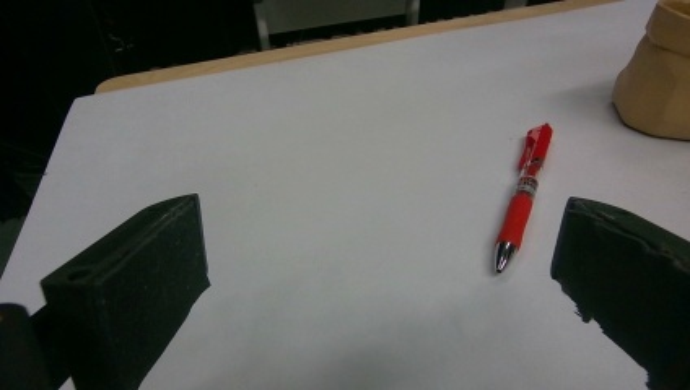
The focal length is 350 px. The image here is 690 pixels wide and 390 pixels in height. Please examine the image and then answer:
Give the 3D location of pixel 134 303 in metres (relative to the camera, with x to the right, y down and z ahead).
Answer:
(-0.037, 0.019, 0.062)

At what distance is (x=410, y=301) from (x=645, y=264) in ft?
0.360

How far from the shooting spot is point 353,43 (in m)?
0.476

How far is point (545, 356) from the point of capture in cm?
14.4

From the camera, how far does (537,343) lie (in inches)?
5.84

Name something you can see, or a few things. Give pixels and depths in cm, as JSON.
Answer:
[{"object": "cup", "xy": [659, 80], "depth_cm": 23.4}, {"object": "pen", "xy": [521, 199], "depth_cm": 19.7}]

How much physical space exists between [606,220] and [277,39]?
182.2cm

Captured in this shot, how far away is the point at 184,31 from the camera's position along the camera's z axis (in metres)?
1.540

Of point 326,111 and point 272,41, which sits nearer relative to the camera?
point 326,111

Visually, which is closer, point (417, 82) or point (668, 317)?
point (668, 317)

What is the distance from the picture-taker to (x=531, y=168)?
220mm

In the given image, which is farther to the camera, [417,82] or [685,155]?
[417,82]

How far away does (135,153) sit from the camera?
266mm

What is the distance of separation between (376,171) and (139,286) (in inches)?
7.37

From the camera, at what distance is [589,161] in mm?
237

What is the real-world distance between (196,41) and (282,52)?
1348 mm

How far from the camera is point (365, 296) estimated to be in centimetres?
16.8

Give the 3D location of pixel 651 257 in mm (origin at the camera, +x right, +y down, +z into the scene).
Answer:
(56, 11, 64)
